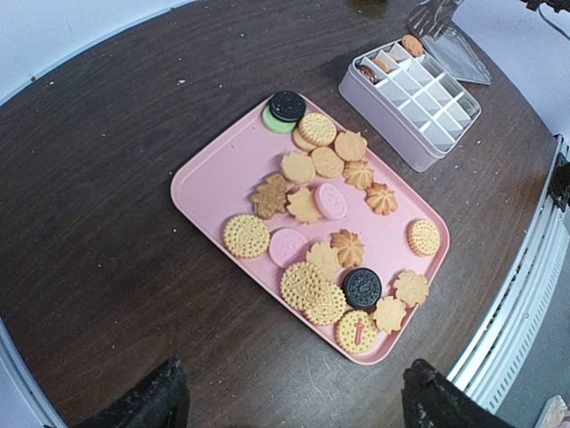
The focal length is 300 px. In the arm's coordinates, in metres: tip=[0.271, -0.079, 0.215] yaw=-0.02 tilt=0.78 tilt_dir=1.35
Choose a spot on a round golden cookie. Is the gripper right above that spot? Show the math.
Round golden cookie: pixel (246, 234)
Going straight down, the gripper lands at: (253, 342)
Offset right in the picture ≈ -0.012 m
Offset up in the picture ≈ 0.110 m
Picture right, in the arm's axes = (cos(yaw), sin(yaw)) = (cos(-0.02), sin(-0.02)) = (1.000, -0.020)
Picture up, in the arm's axes = (-sin(yaw), cos(yaw)) = (0.020, 1.000)
Move = offset right × picture right + offset up × picture up = -0.012 × (1.000, -0.020) + 0.110 × (0.020, 1.000) = (-0.010, 0.110) m
New position = tip + move = (0.271, -0.079) + (-0.010, 0.110) = (0.261, 0.031) m
Distance to move = √((-0.010)² + 0.110²) = 0.110 m
Lined up (within 0.02 m)? 0.110 ≥ 0.02, so no
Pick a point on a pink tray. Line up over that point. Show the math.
Pink tray: pixel (212, 189)
Going straight down, the gripper lands at: (253, 342)
Offset right in the picture ≈ -0.053 m
Offset up in the picture ≈ 0.161 m
Picture right, in the arm's axes = (cos(yaw), sin(yaw)) = (cos(-0.02), sin(-0.02)) = (1.000, -0.020)
Picture up, in the arm's axes = (-sin(yaw), cos(yaw)) = (0.020, 1.000)
Move = offset right × picture right + offset up × picture up = -0.053 × (1.000, -0.020) + 0.161 × (0.020, 1.000) = (-0.050, 0.162) m
New position = tip + move = (0.271, -0.079) + (-0.050, 0.162) = (0.221, 0.083) m
Distance to move = √((-0.050)² + 0.162²) = 0.170 m
Lined up already (within 0.02 m)? 0.170 ≥ 0.02, so no
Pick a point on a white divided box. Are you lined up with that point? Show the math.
White divided box: pixel (419, 107)
Going straight down, the gripper lands at: (253, 342)
Offset right in the picture ≈ 0.205 m
Offset up in the picture ≈ 0.294 m
Picture right, in the arm's axes = (cos(yaw), sin(yaw)) = (cos(-0.02), sin(-0.02)) = (1.000, -0.020)
Picture up, in the arm's axes = (-sin(yaw), cos(yaw)) = (0.020, 1.000)
Move = offset right × picture right + offset up × picture up = 0.205 × (1.000, -0.020) + 0.294 × (0.020, 1.000) = (0.211, 0.290) m
New position = tip + move = (0.271, -0.079) + (0.211, 0.290) = (0.482, 0.211) m
Distance to move = √(0.211² + 0.290²) = 0.359 m
Lined up (within 0.02 m)? 0.359 ≥ 0.02, so no
